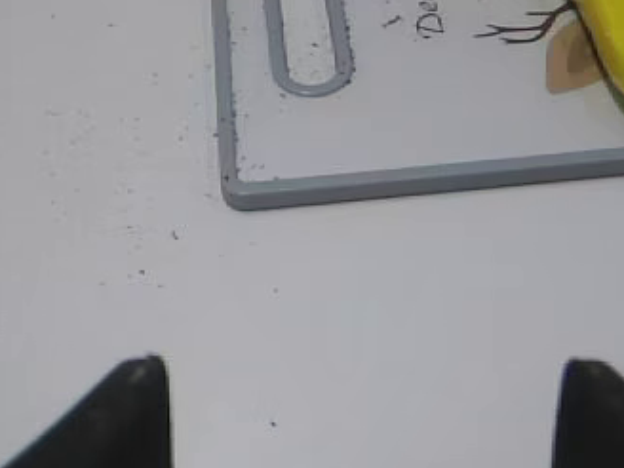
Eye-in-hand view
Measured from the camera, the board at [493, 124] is 0.42 metres away.
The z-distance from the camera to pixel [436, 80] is 0.44 metres.
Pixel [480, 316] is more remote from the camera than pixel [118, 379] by 0.26 metres.
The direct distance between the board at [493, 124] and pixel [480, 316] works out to 0.10 metres.
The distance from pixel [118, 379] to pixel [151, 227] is 0.30 metres.
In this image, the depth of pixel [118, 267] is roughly 0.40 metres.
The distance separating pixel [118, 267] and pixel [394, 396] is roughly 0.13 metres.
